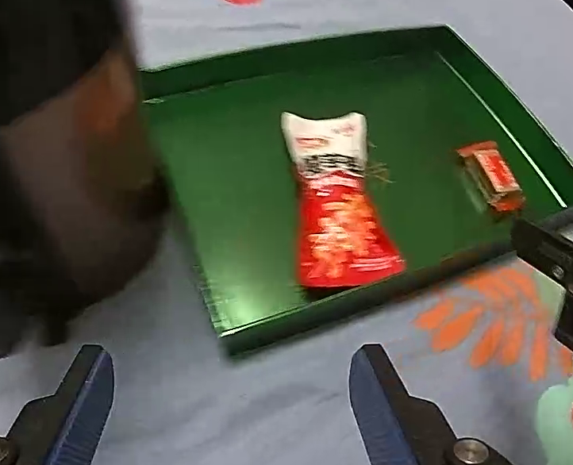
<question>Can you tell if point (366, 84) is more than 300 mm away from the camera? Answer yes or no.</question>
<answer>Yes</answer>
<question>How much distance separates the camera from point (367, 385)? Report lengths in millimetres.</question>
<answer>About 110 mm from the camera.</answer>
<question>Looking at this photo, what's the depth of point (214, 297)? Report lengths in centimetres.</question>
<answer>It's 27.8 cm away.</answer>
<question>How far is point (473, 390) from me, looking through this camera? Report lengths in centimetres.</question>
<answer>Around 25.9 cm.</answer>
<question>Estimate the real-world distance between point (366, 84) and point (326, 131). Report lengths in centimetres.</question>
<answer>Just about 7.9 cm.</answer>
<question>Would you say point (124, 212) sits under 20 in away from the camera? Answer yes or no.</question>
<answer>Yes</answer>
